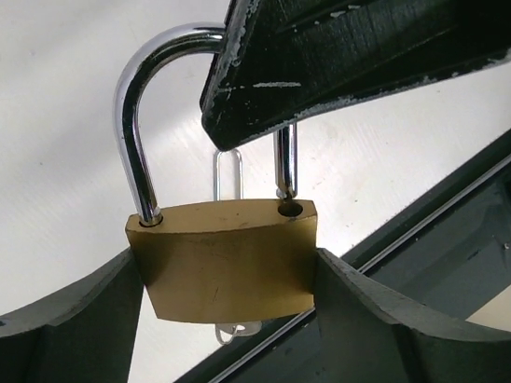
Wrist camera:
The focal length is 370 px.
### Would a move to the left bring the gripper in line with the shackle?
yep

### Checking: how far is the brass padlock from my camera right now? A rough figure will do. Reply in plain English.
The distance from the camera to the brass padlock is 5 inches.

